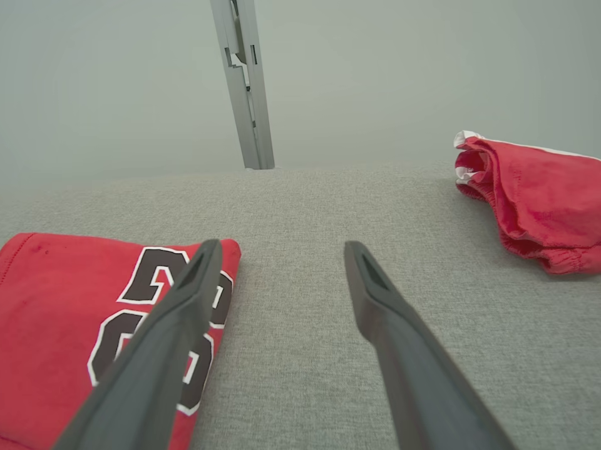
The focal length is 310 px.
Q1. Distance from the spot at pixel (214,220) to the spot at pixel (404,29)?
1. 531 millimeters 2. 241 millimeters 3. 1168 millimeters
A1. 1

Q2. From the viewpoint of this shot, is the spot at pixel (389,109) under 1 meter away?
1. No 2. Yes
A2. 2

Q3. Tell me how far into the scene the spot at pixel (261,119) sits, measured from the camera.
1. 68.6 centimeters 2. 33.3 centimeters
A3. 1

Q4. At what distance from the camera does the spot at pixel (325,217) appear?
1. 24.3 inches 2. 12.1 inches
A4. 2

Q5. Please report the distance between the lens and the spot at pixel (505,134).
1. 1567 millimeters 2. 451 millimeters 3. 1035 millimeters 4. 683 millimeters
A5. 4

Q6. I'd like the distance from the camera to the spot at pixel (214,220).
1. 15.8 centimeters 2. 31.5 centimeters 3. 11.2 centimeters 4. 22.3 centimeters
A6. 2

